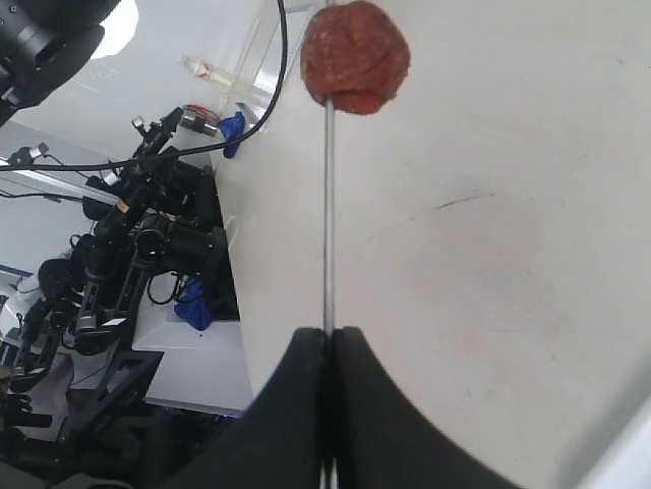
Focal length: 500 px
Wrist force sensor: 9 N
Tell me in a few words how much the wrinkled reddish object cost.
Can't tell from a photo.
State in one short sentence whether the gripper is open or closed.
The gripper looks closed.
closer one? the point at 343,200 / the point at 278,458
The point at 278,458 is the nearer one.
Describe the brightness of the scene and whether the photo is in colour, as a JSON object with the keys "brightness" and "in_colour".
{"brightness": "well lit", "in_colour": true}
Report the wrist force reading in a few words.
9 N
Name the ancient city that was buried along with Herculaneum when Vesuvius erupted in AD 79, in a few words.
Pompeii
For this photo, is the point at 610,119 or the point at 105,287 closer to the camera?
Pretty sure it's the point at 610,119.
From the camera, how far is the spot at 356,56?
12 cm or so.
